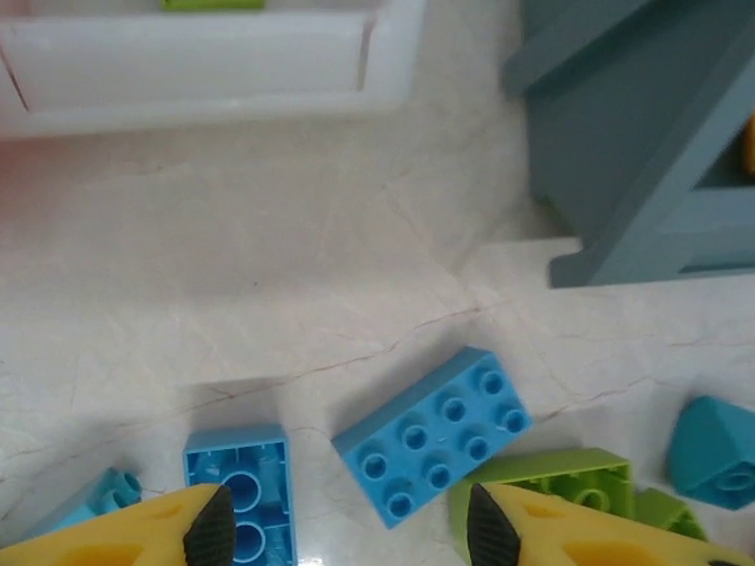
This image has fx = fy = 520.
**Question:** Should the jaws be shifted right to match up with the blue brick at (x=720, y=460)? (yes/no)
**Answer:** Yes.

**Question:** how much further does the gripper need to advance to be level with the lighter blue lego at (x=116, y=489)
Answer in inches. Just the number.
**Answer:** 2.0

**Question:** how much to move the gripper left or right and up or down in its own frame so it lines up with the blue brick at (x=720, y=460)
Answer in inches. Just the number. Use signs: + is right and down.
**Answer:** [5.6, 2.4]

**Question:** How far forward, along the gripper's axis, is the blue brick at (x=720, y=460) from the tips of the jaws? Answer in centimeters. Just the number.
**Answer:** 8.2

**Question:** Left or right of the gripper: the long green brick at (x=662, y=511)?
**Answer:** right

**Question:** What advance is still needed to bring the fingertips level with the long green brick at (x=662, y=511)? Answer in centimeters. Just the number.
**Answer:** 7.6

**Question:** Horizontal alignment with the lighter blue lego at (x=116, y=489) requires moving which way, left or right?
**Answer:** left

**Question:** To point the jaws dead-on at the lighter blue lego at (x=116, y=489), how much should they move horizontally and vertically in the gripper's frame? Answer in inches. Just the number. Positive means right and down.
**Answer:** [-2.8, 1.7]

